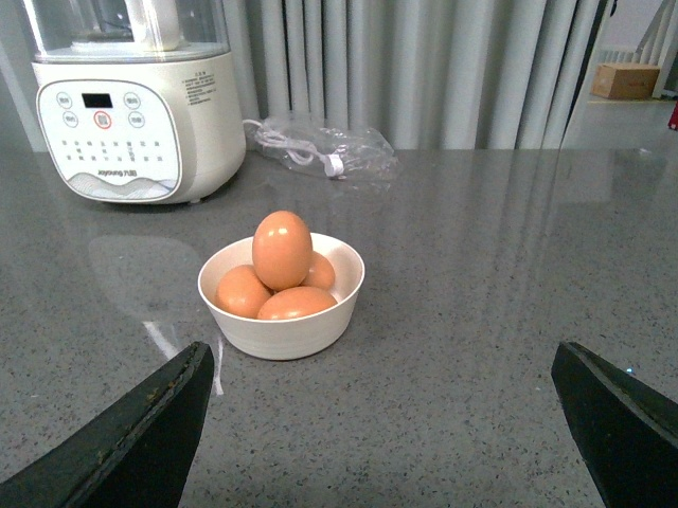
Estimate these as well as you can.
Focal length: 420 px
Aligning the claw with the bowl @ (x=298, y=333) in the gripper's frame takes 3 cm to the left and 10 cm down.
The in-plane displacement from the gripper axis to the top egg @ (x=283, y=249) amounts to 5 cm to the left and 6 cm down.
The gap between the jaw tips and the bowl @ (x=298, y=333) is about 17 cm.
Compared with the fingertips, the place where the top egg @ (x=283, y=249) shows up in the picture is higher.
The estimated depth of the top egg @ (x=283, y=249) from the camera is 28 cm.
